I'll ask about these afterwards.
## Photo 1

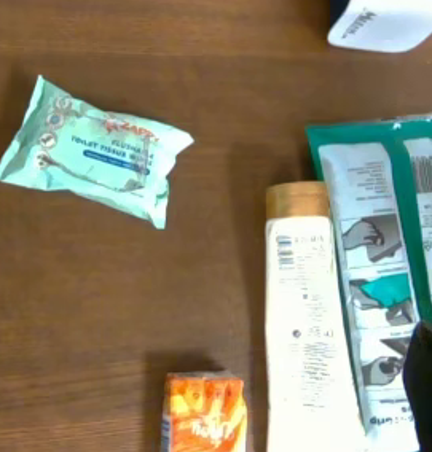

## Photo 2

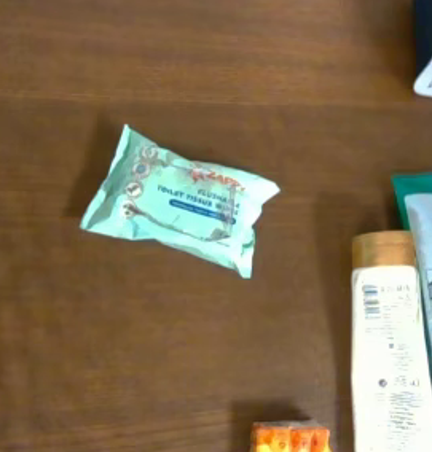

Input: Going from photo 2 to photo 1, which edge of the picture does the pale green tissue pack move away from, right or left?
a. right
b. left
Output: a. right
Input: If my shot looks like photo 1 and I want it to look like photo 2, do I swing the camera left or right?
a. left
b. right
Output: a. left
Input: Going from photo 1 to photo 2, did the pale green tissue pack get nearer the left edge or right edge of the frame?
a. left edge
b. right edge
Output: b. right edge
